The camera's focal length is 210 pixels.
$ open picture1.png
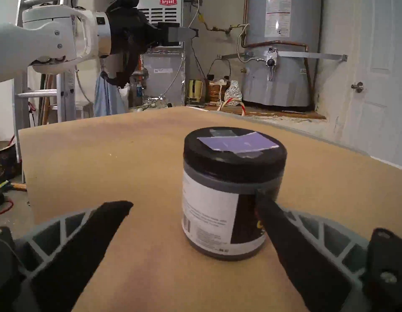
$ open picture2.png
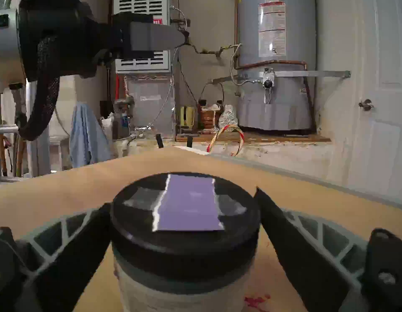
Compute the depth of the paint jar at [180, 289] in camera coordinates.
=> 7.4 cm
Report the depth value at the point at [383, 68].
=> 94.8 cm
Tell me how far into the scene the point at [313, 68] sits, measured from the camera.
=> 147.2 cm
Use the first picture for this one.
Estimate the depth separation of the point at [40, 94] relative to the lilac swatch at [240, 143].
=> 94.8 cm
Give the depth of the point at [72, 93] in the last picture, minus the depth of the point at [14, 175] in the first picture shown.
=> -26.8 cm
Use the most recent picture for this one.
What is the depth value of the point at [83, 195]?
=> 25.1 cm
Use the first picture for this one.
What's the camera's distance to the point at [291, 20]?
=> 138.4 cm
